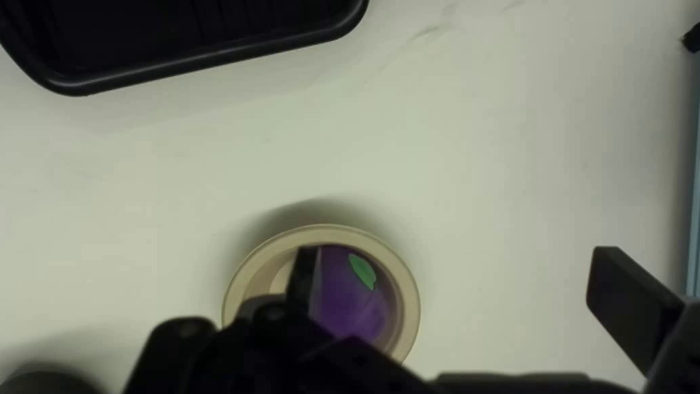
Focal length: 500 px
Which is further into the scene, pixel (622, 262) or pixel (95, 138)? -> That's pixel (95, 138).
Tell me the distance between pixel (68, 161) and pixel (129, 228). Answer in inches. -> They're about 2.6 inches apart.
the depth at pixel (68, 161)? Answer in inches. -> Roughly 14.7 inches from the viewpoint.
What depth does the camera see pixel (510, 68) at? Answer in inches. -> I'd estimate 15.3 inches.
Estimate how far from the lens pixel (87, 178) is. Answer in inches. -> Pixel (87, 178) sits about 14.9 inches away.
